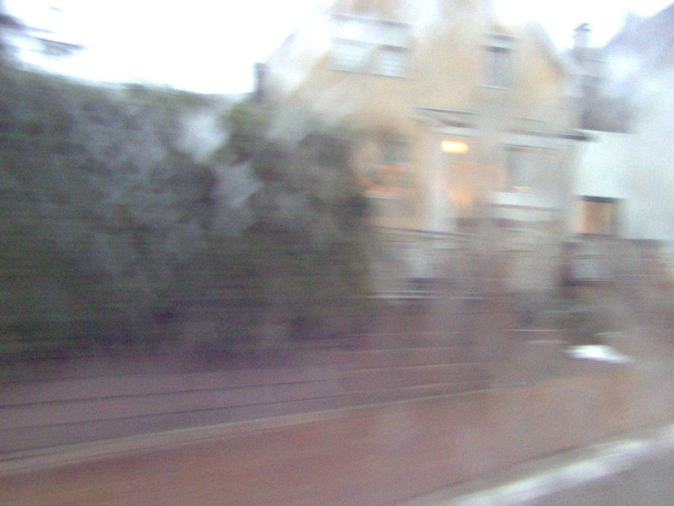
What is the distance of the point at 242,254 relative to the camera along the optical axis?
4.27 metres

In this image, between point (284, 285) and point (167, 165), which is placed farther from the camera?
point (284, 285)

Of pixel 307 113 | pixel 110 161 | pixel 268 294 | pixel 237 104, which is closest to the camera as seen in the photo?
pixel 110 161

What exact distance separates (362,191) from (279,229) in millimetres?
881

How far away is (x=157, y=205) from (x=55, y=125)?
0.79 metres

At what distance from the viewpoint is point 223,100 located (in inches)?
166

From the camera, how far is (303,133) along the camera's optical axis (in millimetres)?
4761

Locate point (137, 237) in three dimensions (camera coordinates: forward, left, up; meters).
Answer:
(3.73, 1.33, 0.10)

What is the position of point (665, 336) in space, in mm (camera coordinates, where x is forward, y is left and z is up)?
(8637, -4837, -1189)

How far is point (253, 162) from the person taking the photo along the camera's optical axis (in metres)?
4.31

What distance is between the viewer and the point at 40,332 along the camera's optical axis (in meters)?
3.39

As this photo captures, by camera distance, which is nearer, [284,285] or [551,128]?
[284,285]

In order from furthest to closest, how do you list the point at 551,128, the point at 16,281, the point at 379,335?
the point at 551,128, the point at 379,335, the point at 16,281

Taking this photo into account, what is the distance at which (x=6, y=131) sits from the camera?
10.7ft

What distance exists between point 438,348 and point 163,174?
3.24m

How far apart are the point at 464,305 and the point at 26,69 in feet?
14.6

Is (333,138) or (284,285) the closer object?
(284,285)

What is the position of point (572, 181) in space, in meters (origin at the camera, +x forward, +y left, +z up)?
(14.19, -5.71, 1.67)

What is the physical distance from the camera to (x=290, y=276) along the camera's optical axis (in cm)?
446

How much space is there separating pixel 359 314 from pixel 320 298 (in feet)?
1.57

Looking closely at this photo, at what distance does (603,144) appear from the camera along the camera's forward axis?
47.2ft

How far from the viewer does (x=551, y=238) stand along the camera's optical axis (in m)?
12.5

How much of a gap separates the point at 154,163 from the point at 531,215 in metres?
10.1
